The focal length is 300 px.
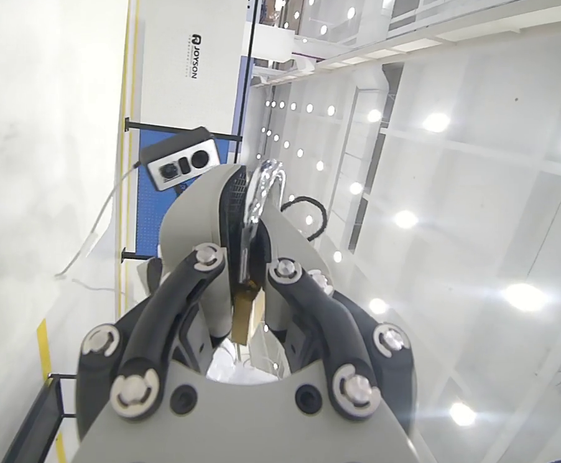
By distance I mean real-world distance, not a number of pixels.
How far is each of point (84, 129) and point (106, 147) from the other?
12.3cm

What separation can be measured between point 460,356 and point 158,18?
8143 millimetres

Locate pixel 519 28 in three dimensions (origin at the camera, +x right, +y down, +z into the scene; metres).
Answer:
(4.311, -3.581, 4.966)

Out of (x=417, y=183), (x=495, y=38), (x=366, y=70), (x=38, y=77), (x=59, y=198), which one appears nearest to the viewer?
(x=38, y=77)

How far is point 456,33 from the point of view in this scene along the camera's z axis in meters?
5.74

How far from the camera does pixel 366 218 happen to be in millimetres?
9728

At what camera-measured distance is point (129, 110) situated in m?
2.64

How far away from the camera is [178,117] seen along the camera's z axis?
273.5cm

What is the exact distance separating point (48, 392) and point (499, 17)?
7.50m

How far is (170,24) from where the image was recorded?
234.8 cm

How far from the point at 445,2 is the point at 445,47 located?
0.98m

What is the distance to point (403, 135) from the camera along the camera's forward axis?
8219mm

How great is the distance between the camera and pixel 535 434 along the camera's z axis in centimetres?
538.9

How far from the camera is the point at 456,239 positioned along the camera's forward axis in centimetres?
689.1

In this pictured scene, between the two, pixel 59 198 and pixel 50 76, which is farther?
pixel 59 198

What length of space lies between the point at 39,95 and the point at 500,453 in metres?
8.25

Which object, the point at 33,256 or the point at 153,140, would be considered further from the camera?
the point at 153,140

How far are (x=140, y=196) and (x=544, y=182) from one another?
6.42m

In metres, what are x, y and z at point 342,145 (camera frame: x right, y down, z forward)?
(2.248, -3.111, 10.695)

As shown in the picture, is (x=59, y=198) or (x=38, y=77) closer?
(x=38, y=77)

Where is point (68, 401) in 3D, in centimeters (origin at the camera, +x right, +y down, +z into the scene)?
(-158.1, 128.6, 217.8)

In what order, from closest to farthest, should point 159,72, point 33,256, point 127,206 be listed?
point 33,256 < point 159,72 < point 127,206

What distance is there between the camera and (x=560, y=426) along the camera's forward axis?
16.490 ft
